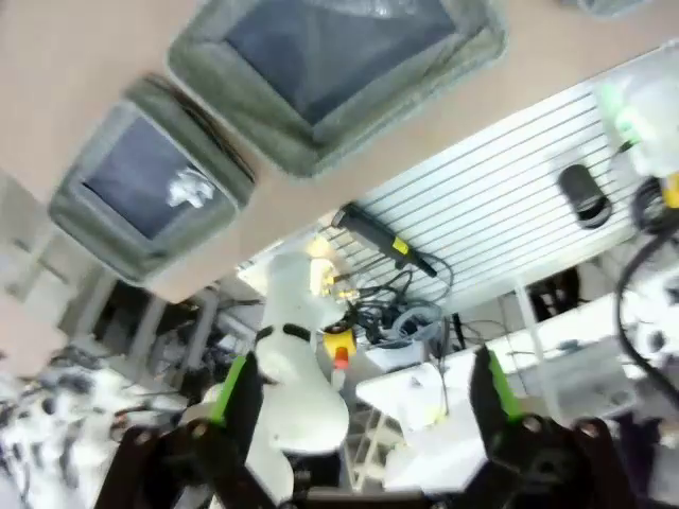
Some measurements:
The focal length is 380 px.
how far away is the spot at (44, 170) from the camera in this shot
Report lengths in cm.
Approximately 50.3 cm.
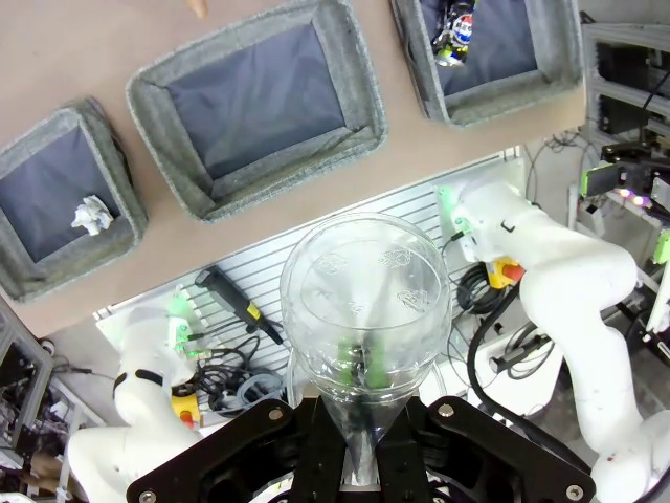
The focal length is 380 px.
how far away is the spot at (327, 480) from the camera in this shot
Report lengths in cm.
Approximately 7.8 cm.
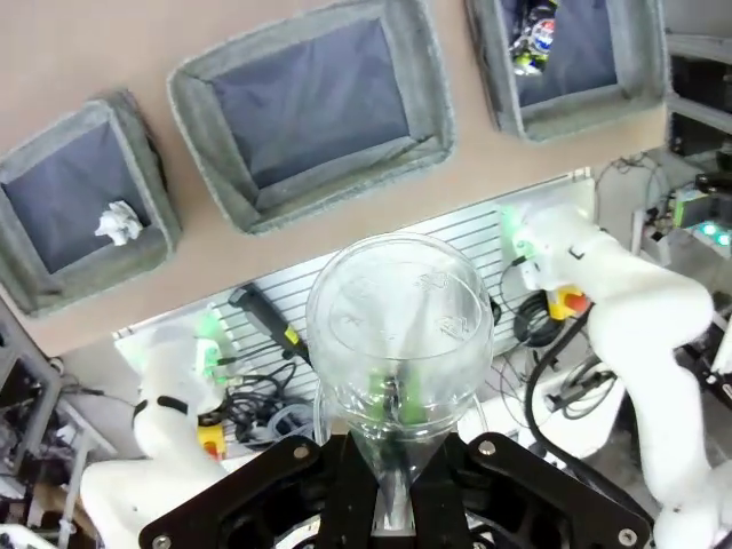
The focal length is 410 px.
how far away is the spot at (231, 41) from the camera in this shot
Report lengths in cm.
Approximately 34.8 cm.
